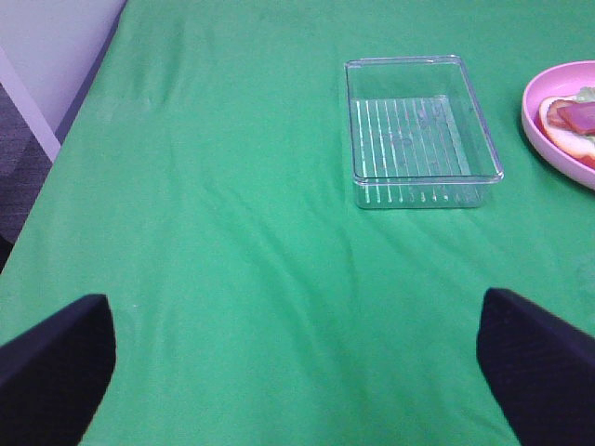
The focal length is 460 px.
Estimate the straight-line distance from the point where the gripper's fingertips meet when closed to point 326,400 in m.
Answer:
0.25

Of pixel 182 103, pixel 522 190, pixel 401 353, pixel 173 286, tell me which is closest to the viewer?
pixel 401 353

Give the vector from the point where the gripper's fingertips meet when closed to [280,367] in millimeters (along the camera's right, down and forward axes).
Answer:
(-12, 96, 237)

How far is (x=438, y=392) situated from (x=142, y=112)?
44.6cm

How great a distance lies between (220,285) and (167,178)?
0.491 ft

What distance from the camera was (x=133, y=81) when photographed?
1.998ft

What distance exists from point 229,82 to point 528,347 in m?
0.55

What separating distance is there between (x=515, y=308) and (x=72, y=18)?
678mm

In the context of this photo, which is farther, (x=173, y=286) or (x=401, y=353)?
(x=173, y=286)

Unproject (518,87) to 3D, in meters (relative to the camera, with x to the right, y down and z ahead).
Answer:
(0.272, -0.140, 0.565)

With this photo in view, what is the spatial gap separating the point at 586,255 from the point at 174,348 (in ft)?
1.19

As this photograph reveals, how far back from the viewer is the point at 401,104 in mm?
554

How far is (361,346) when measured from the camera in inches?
14.38

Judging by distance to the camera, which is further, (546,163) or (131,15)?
(131,15)

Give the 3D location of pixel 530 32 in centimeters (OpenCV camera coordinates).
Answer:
(32.5, -23.5, 64.2)

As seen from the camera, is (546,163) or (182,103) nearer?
(546,163)

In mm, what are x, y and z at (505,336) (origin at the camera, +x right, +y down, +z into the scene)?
(49, 31, 108)

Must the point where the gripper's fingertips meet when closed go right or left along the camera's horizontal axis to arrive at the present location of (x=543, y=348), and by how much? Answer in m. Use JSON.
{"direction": "right", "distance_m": 0.051}

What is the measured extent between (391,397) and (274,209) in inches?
7.97

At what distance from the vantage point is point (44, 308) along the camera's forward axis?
1.312 ft

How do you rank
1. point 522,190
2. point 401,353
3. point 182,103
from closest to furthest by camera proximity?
point 401,353, point 522,190, point 182,103

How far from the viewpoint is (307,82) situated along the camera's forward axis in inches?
23.30

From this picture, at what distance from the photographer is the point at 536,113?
50.4cm

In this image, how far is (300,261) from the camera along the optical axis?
418mm

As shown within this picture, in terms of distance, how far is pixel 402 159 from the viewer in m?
0.49

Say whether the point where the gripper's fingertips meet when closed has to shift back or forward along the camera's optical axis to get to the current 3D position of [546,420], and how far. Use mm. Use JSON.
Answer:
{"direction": "back", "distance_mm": 27}

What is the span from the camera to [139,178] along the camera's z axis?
49.4 cm
